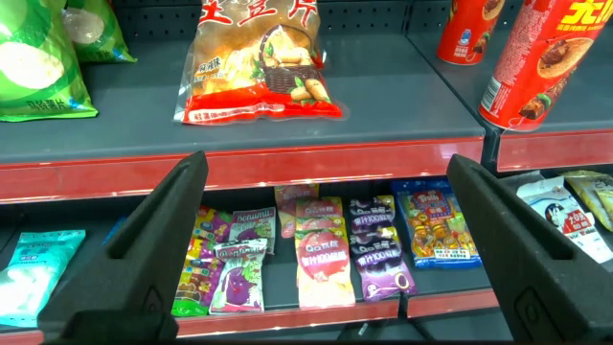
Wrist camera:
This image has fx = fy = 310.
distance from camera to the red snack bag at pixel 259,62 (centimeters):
33.3
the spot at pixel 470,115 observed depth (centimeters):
36.5
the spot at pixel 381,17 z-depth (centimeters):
52.6
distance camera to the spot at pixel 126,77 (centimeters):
42.9
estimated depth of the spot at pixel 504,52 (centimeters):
32.4
